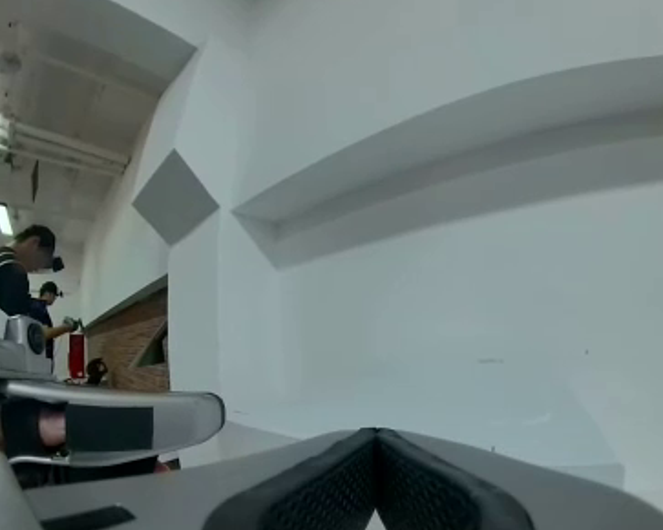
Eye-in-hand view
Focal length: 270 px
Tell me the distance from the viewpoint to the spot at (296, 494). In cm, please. 6.0
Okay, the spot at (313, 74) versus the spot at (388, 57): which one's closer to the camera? spot at (388, 57)
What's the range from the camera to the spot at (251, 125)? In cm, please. 80.1
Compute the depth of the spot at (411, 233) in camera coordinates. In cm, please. 59.1
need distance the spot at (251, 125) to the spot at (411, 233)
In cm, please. 58.7
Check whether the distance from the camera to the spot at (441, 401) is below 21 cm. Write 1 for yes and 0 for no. 0
